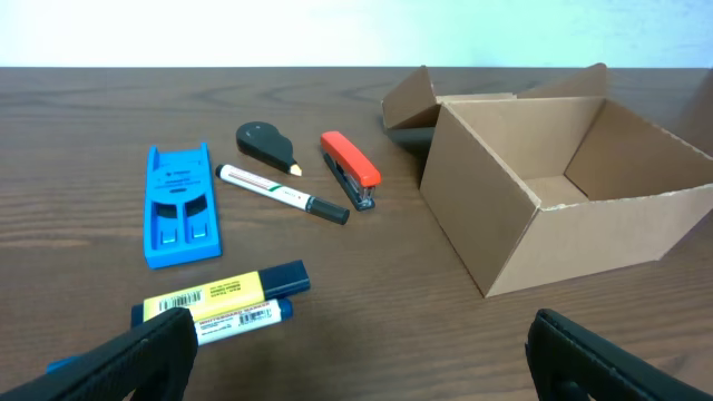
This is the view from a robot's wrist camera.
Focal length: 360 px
How far is it from the surface at (638,293) over to the surface at (45,80)? Tell me briefly. Best guess: 71.0cm.
How long would a straight line from the surface at (597,58) to the surface at (240,82) be? Tell me briefly. Around 70.0cm, point to point.
Report the point-to-point distance between the surface at (665,158) and the surface at (466,363). Tell me briefly. Best guess: 25.6cm.
The surface at (45,80) vs the surface at (466,363), which is nearer the lens? Answer in a sentence. The closer one is the surface at (466,363).
Estimate depth: the surface at (597,58). Answer in a sentence. I'd estimate 72.9cm.
camera-to-surface at (638,293) minus camera-to-surface at (586,238)? Tell me briefly. 4.1cm, approximately.
